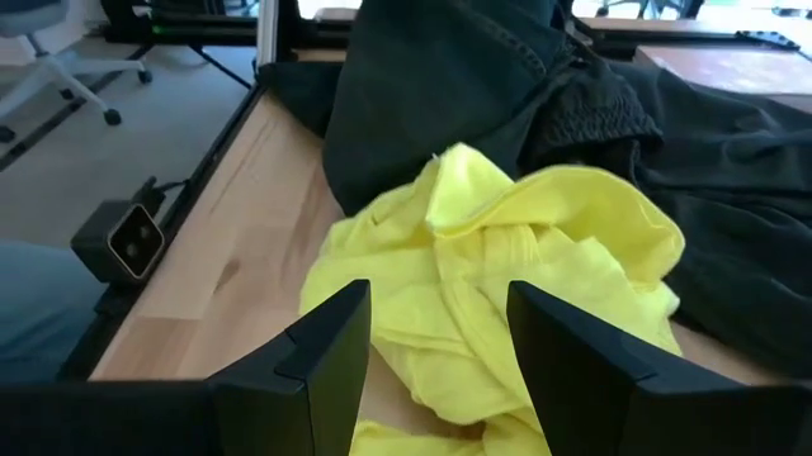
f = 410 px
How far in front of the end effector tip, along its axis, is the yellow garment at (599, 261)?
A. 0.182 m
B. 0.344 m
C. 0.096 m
C.
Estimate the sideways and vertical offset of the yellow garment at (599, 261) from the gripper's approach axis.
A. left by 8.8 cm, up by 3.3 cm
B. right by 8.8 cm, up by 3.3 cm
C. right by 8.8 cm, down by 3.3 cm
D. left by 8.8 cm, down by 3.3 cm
C.
